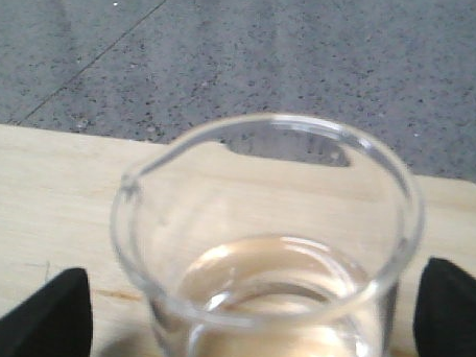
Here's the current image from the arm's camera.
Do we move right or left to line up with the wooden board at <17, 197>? Left!
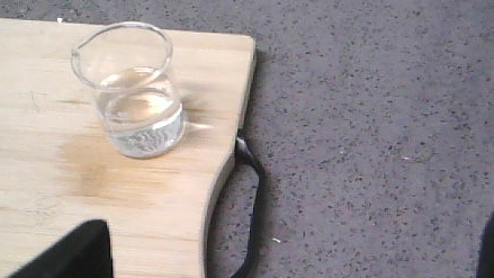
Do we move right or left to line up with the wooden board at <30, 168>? Left!
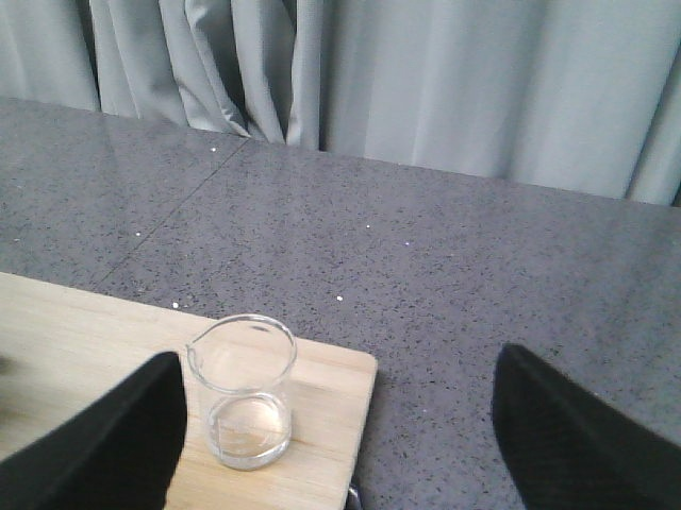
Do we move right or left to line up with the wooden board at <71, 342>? Left!
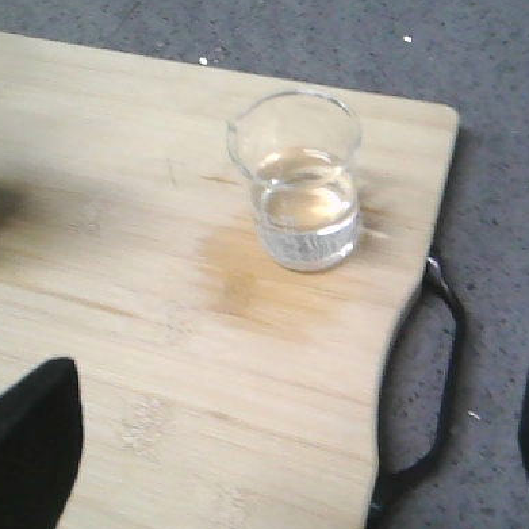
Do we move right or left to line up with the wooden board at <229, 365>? Left!
